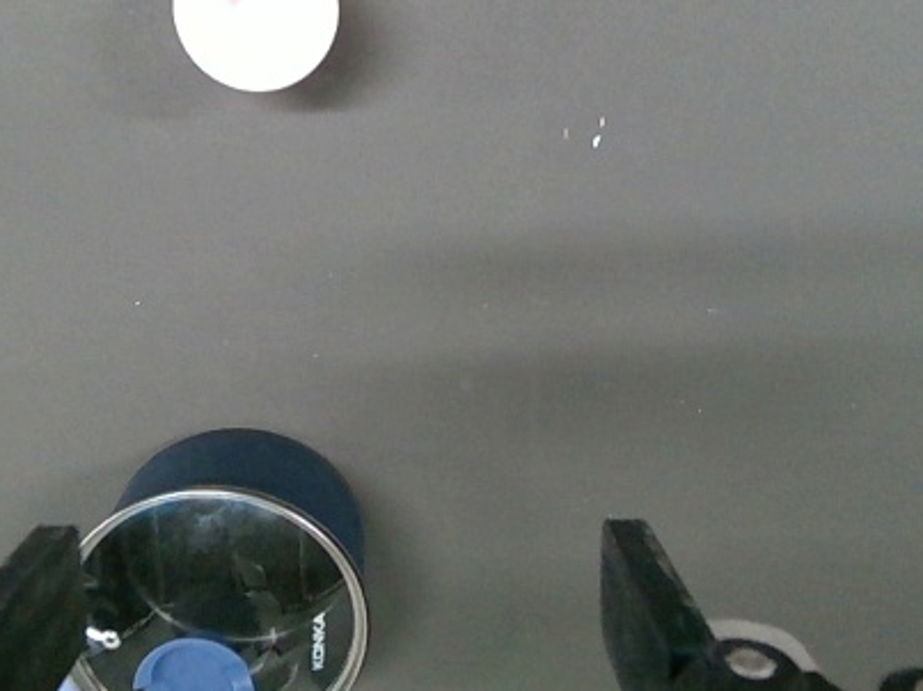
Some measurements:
1. Is the cup to the left of the tool center point of the end effector? Yes or no?
yes
2. Which lateral direction should the saucepan be displaced in so that it is horizontally centred in the frame, the camera remaining stationary?
right
3. To narrow the gap to the cup, which vertical direction should the gripper move in the picture?
up
4. With this view, which vertical direction should the gripper go to line up with the saucepan?
down
